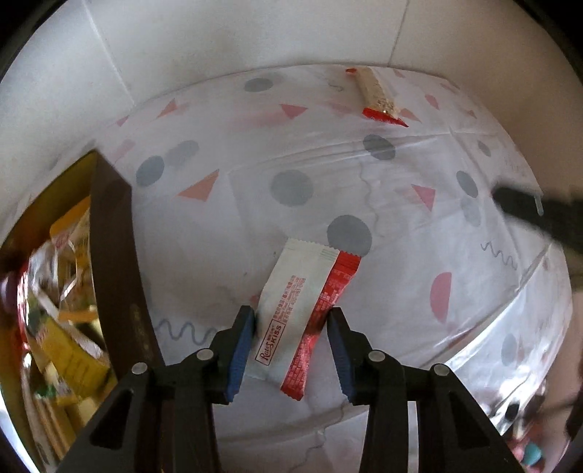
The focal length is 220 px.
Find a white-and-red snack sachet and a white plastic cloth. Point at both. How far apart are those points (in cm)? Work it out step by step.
White-and-red snack sachet: at (304, 313), depth ≈ 11.6 cm
White plastic cloth: at (401, 226), depth ≈ 16.6 cm
Offset in the image plane ≈ 9.9 cm
Depth offset = 16.6 − 11.6 = 5.0 cm
Total distance = √(offset in the image plane² + depth offset²) = √(9.9² + 5.0²) = 11.1 cm
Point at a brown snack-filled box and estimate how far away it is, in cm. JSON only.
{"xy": [117, 255], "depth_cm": 12.4}
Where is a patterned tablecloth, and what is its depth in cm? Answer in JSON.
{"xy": [401, 291], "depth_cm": 15.1}
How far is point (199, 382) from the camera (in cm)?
5.8
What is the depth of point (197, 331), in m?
0.14
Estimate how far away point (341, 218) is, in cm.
16.6
